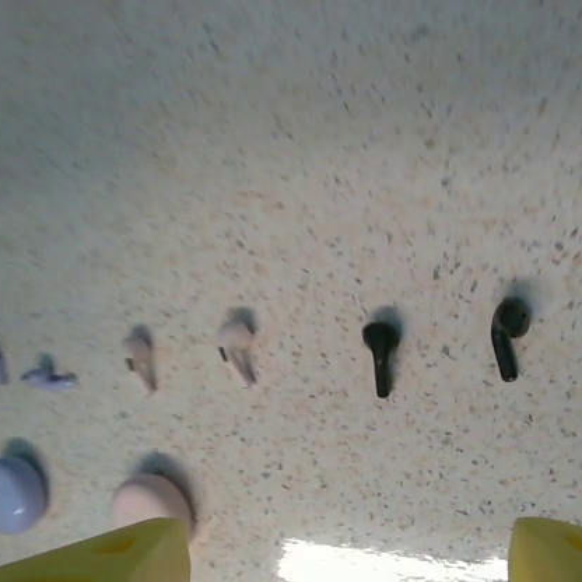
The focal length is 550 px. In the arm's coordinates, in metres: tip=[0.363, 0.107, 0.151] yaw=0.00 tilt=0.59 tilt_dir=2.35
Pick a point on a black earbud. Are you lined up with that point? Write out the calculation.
Black earbud: pixel (512, 314)
Spot straight below the gripper: (493, 409)
Offset right in the image ≈ 0.009 m
Offset up in the image ≈ 0.039 m
Image right, in the arm's axes = (cos(yaw), sin(yaw)) = (cos(0.00), sin(0.00)) = (1.000, 0.000)
Image up, in the arm's axes = (-sin(yaw), cos(yaw)) = (0.000, 1.000)
Move = offset right · image right + offset up · image up = 0.009 · (1.000, 0.000) + 0.039 · (0.000, 1.000) = (0.009, 0.039) m
Target = tip + move = (0.363, 0.107) + (0.009, 0.039) = (0.372, 0.146) m
Distance to move = √(0.009² + 0.039²) = 0.040 m
Lined up (within 0.02 m)? 0.040 ≥ 0.02, so no
